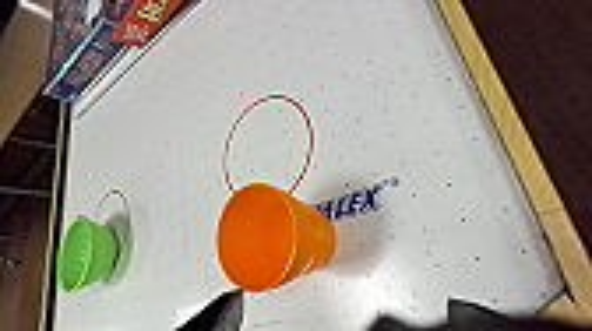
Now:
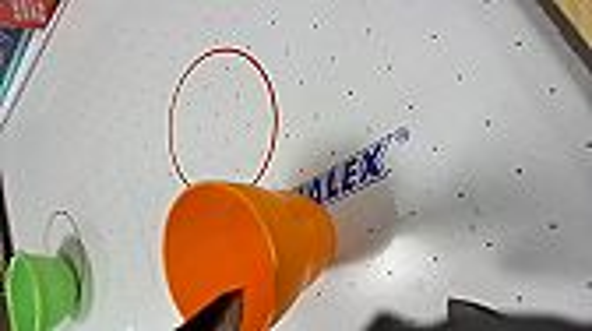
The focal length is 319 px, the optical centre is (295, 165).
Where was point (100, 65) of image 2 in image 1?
[182, 85]
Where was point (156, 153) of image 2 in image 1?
[212, 160]
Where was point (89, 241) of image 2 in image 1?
[137, 219]
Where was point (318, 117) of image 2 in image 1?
[341, 158]
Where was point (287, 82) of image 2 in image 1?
[323, 131]
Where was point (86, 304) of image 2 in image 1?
[120, 270]
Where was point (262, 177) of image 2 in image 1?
[294, 191]
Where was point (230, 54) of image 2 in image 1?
[285, 102]
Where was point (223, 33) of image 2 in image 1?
[284, 86]
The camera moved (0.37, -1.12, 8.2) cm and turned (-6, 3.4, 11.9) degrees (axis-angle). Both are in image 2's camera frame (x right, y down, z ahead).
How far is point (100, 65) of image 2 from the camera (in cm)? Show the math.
In image 1: (182, 85)
Lens distortion: small
Without the rotation = (182, 85) rotated by (6, -3.4, -11.9) degrees = (138, 75)
Parallax in x = 138 − 100 = 38 px
Pixels from centre = 138 − 295 = -157 px
Depth = (focal length × move right − pixels from centre × move ahead) / parallax = (319 × 0.37 − (-157) × 8.2) / 38 = (118.03 − (-1287.4)) / 38 = 1405.43 / 38 = 37.0 cm
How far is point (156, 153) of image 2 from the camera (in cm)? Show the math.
In image 1: (212, 160)
Lens distortion: small
Without the rotation = (212, 160) rotated by (6, -3.4, -11.9) degrees = (188, 146)
Parallax in x = 188 − 156 = 32 px
Pixels from centre = 188 − 295 = -107 px
Depth = (focal length × move right − pixels from centre × move ahead) / parallax = (319 × 0.37 − (-107) × 8.2) / 32 = (118.03 − (-877.4)) / 32 = 995.43 / 32 = 31.1 cm
